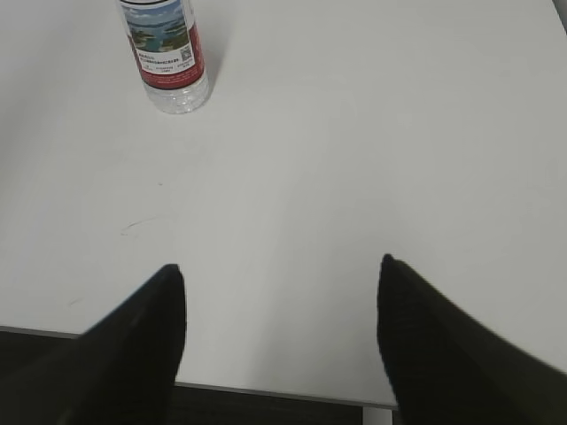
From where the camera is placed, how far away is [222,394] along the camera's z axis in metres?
0.306

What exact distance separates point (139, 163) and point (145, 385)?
1.158 feet

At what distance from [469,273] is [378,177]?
0.114 m

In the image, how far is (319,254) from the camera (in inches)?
14.32

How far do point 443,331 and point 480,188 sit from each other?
352 mm

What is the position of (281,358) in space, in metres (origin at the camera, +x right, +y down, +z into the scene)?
(-0.003, 0.118, 0.317)

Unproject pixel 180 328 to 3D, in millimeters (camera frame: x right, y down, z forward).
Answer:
(-28, 34, 114)

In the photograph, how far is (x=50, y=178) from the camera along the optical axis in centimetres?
40.5

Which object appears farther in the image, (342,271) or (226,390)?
(342,271)

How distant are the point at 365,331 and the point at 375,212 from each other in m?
0.108

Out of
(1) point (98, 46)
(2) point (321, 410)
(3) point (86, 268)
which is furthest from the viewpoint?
(1) point (98, 46)

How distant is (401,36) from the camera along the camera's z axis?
1.732 feet

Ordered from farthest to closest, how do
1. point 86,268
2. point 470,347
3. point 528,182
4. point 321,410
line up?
point 528,182, point 86,268, point 321,410, point 470,347

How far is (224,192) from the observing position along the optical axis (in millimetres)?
398

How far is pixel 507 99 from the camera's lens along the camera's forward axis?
46.8 cm

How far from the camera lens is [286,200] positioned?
1.290ft

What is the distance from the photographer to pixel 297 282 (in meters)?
0.350

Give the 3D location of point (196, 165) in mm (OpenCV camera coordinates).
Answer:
(-85, -30, 415)

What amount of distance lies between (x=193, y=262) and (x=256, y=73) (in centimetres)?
23.6

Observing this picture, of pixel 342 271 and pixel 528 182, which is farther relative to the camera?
pixel 528 182

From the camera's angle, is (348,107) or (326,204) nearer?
(326,204)

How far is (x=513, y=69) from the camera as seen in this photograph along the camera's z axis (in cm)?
49.5

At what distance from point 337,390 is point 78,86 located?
402 millimetres
